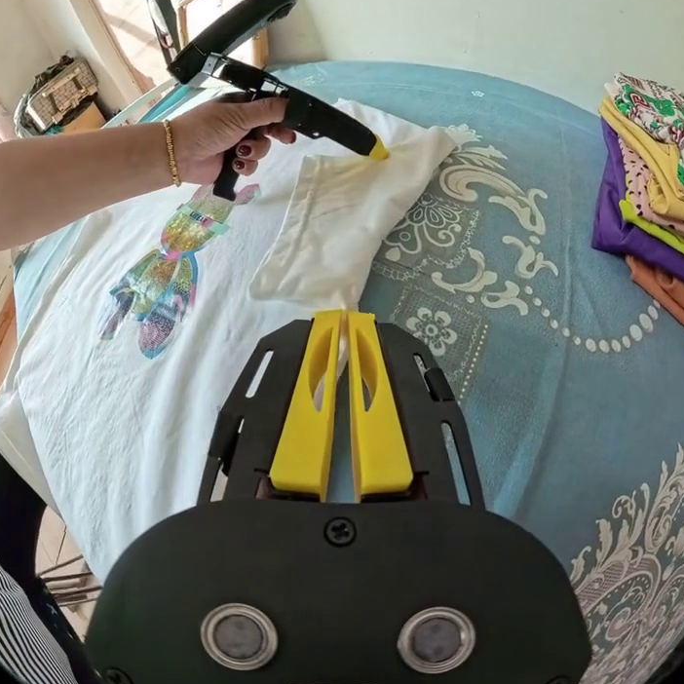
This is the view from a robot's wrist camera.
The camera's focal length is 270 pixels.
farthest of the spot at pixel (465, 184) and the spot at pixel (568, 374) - the spot at pixel (465, 184)
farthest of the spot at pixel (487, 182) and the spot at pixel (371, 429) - the spot at pixel (487, 182)
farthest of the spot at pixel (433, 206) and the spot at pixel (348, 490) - the spot at pixel (433, 206)
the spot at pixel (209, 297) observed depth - 251 millimetres
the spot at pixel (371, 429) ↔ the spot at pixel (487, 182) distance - 304 millimetres
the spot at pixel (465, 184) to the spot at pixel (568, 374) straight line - 218 millimetres
